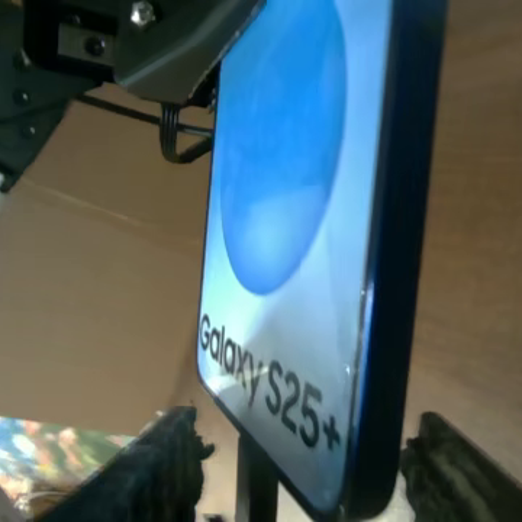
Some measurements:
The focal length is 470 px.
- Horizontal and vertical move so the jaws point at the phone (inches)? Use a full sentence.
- Centering the claw on the phone means moving it 0.1 in right and 2.7 in up.
